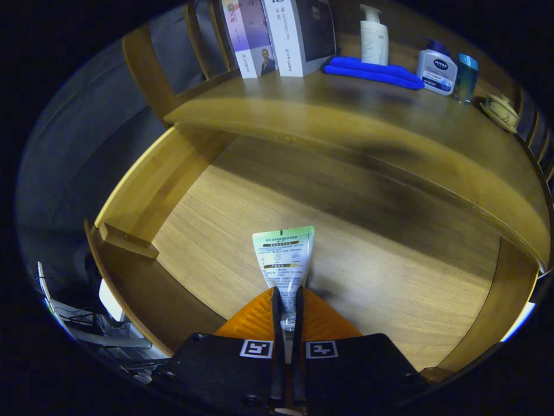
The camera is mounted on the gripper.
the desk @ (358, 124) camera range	11.7 centimetres
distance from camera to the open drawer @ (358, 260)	17.3 centimetres
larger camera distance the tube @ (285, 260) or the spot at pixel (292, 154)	the spot at pixel (292, 154)
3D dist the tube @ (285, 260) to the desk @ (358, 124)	13.0 centimetres
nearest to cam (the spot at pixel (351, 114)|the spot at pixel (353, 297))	the spot at pixel (351, 114)
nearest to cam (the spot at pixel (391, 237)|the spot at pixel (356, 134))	the spot at pixel (356, 134)
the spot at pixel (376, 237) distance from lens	17.9 centimetres
